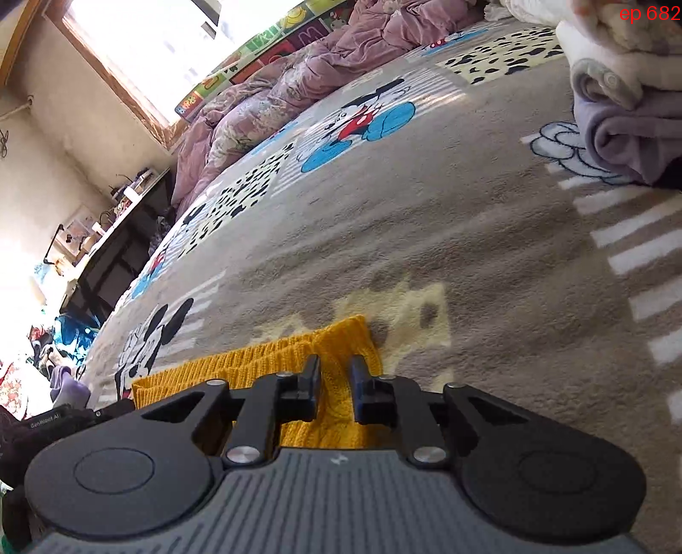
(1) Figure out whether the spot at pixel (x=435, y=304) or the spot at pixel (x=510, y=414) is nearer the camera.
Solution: spot at pixel (x=510, y=414)
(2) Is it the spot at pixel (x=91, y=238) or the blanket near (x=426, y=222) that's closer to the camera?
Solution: blanket near (x=426, y=222)
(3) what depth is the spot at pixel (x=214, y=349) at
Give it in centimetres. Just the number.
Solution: 26
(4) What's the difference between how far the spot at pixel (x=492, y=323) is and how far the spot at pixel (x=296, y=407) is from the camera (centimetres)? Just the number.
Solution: 3
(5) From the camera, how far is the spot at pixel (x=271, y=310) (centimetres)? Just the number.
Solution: 24
